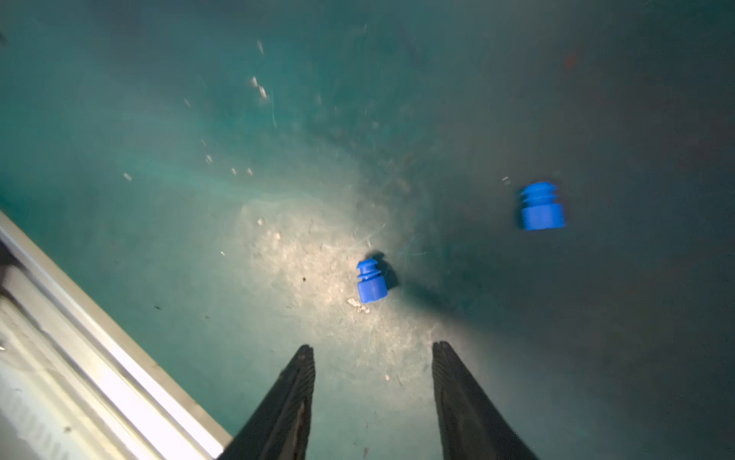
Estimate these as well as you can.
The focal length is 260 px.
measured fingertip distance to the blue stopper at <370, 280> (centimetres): 5.1
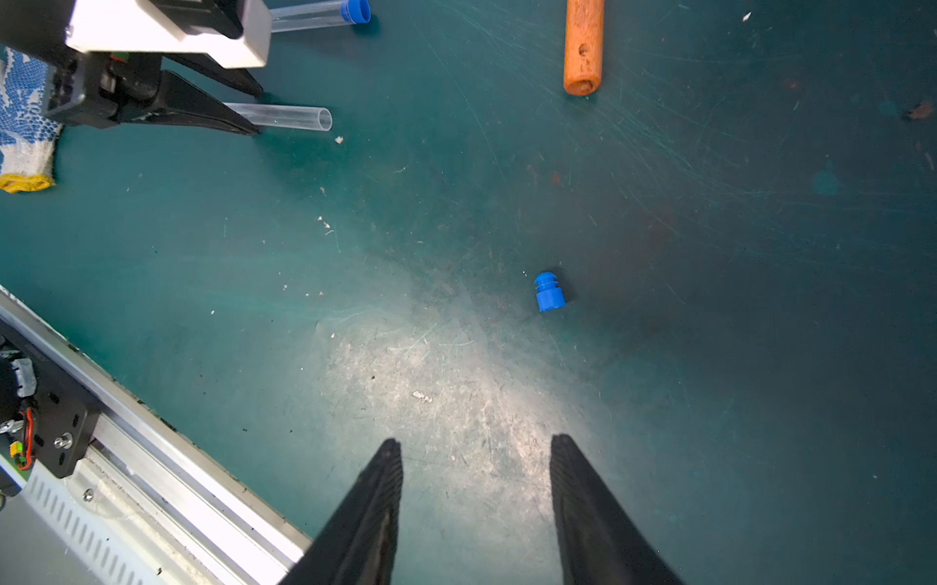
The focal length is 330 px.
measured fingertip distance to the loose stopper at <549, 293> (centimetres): 11.6
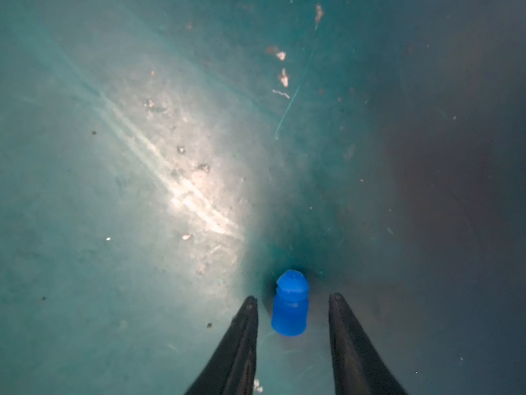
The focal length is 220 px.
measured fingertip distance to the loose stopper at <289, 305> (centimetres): 0.4
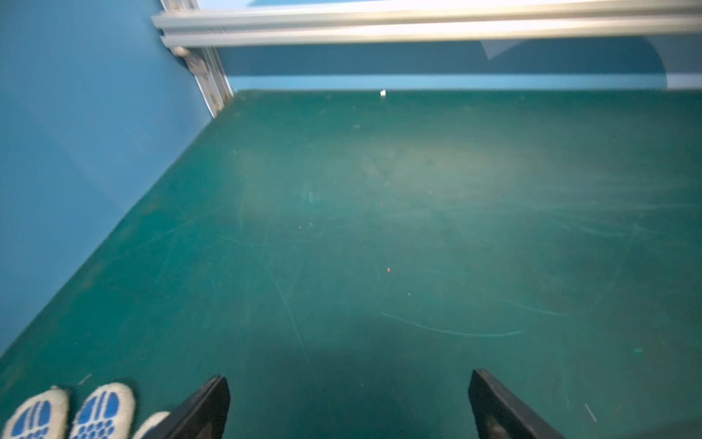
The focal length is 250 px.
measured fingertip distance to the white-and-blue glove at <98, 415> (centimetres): 14.5
